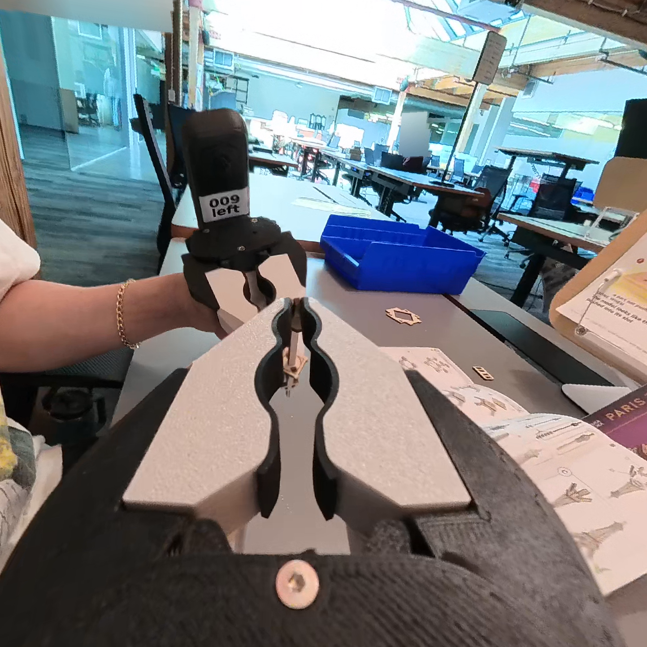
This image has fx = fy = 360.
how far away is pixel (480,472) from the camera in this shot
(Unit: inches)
approximately 2.8 in

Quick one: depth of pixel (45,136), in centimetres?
approximately 459.6 cm

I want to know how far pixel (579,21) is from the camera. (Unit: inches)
approximately 198.0 in

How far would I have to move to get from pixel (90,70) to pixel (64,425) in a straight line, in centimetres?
approximately 566.7 cm

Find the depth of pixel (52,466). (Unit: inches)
approximately 12.6 in

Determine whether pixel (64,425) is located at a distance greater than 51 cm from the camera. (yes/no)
yes

